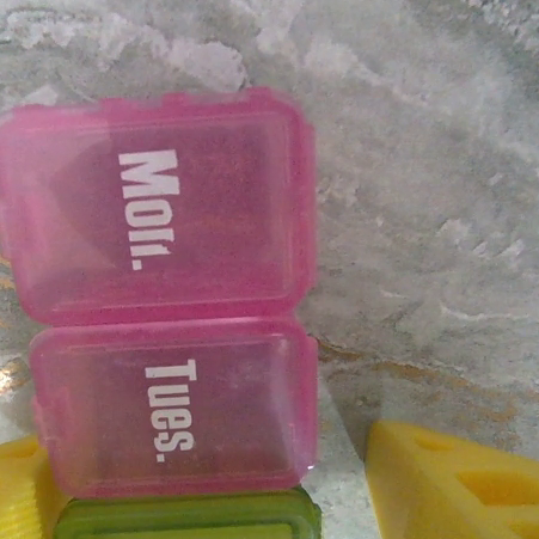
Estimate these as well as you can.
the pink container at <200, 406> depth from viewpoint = 7 centimetres
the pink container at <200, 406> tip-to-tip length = 4 centimetres
